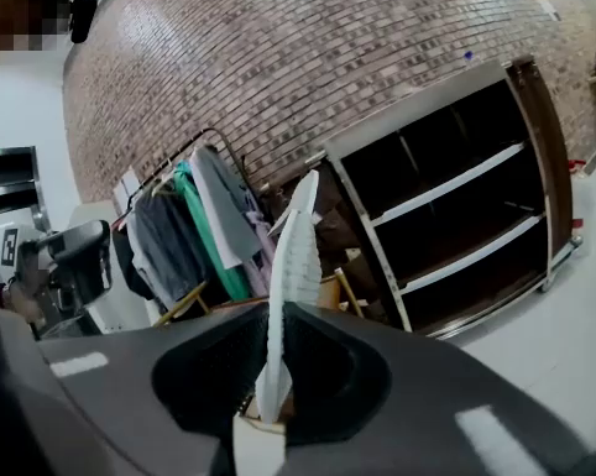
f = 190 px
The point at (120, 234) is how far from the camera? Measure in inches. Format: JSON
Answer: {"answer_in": 35.2}
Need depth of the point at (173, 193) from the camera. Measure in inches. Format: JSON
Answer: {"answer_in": 37.6}
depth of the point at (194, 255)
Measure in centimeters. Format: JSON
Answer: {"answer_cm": 101.7}
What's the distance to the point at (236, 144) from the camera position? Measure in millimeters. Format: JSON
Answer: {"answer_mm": 1038}
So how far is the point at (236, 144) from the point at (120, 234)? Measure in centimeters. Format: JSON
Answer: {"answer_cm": 95.8}
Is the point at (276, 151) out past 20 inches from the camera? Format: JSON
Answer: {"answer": true}
